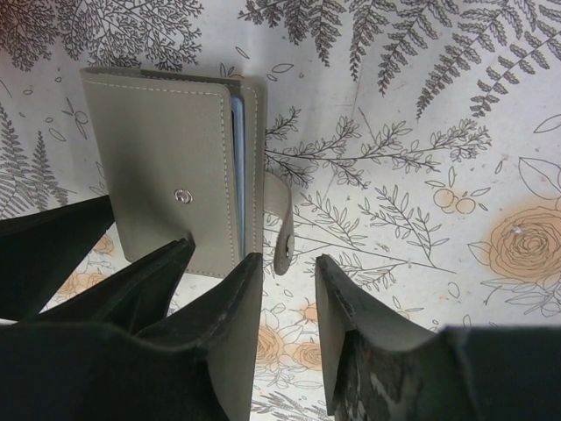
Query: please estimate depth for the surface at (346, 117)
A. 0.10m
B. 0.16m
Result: B
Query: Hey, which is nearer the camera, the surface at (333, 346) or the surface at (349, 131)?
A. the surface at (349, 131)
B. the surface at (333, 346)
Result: B
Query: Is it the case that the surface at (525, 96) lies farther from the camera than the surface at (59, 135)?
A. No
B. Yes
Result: A
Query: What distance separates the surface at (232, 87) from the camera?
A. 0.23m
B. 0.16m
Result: B
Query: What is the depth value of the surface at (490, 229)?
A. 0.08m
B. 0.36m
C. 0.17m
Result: C
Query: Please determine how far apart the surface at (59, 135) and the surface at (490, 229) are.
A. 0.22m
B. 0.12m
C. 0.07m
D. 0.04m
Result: A
